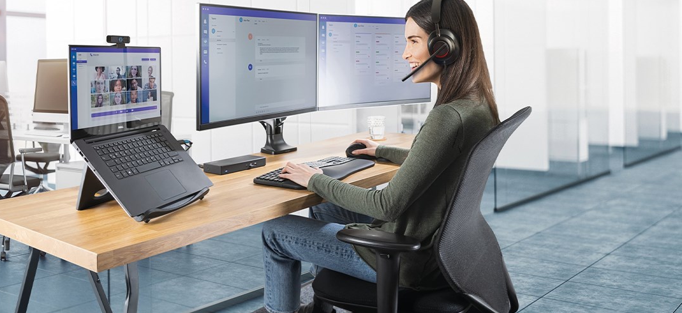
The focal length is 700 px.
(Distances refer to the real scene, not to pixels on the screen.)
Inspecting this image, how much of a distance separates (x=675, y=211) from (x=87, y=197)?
477 cm

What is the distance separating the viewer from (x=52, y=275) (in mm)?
2461

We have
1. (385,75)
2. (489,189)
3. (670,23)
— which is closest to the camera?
(385,75)

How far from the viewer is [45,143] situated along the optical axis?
245 cm

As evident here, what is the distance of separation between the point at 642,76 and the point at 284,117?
643 cm

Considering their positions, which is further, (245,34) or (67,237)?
(245,34)

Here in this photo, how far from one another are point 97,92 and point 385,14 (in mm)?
3080

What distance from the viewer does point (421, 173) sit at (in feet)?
5.61

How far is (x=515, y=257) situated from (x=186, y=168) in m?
2.63

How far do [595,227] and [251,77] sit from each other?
10.6ft

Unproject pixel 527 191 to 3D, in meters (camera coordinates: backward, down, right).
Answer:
(-5.60, 0.28, 1.48)

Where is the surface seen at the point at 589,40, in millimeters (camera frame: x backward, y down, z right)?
(-6499, -1068, 2295)

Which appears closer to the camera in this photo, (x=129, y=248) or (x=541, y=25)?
(x=129, y=248)

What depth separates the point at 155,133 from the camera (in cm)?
191

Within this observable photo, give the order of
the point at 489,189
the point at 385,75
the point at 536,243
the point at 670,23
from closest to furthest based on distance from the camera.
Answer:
the point at 385,75, the point at 536,243, the point at 489,189, the point at 670,23

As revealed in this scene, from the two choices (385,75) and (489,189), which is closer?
(385,75)

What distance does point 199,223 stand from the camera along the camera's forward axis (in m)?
1.62

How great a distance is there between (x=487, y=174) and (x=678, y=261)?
8.91 feet

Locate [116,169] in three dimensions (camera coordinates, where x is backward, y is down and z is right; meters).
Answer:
(-1.65, 0.03, -0.53)

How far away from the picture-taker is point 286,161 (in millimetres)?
2547

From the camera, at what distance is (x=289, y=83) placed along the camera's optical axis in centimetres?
262

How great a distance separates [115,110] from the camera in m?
1.80

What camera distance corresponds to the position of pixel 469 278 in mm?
1709
